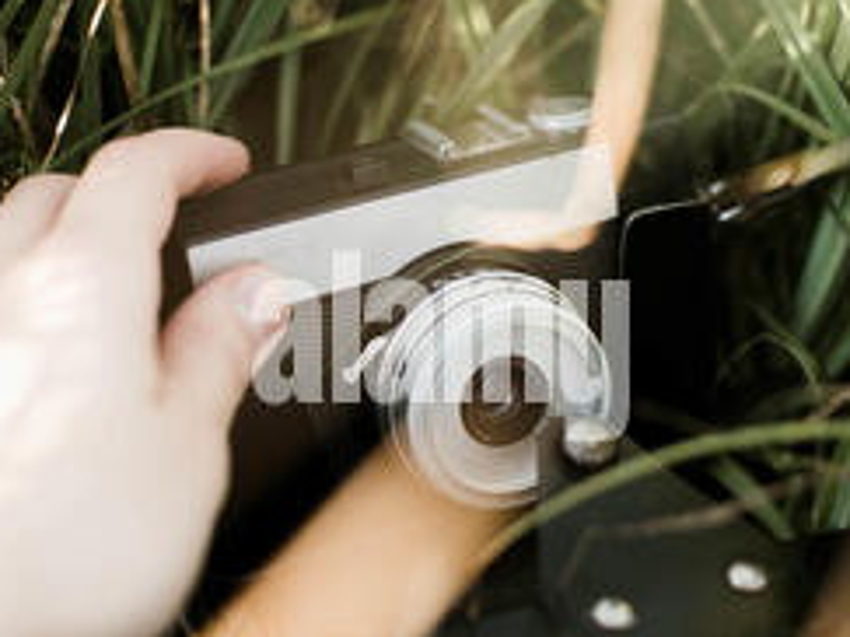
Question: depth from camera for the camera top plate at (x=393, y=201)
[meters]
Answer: 0.480 m

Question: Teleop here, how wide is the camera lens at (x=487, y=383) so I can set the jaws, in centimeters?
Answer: 5.7 cm

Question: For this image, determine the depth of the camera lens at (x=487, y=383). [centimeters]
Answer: 48.2 cm

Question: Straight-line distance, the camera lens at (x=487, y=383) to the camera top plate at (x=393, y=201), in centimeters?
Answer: 5.3 cm

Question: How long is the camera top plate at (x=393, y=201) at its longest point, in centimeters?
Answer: 11.5 cm

